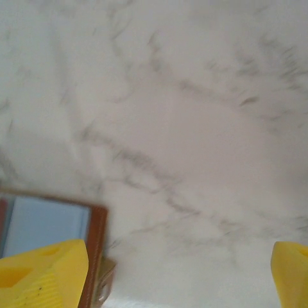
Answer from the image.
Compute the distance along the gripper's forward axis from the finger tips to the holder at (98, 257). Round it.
Approximately 8 centimetres
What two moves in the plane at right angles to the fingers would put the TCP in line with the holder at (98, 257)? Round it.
Left by 7 centimetres / down by 9 centimetres
